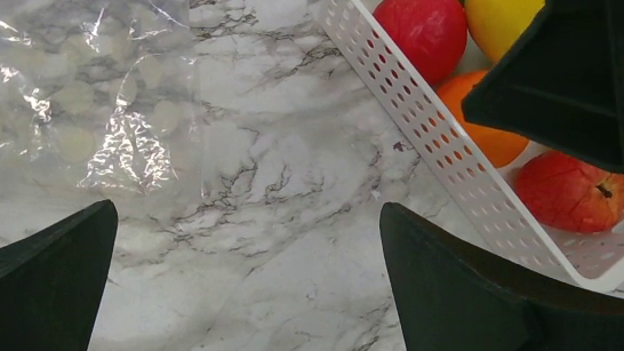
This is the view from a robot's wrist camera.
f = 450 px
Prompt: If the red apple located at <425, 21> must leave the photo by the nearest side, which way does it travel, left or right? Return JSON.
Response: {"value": "right"}

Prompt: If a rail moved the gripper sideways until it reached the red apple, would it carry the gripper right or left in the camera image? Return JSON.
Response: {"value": "right"}

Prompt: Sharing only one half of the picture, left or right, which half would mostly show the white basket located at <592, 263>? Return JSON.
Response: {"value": "right"}

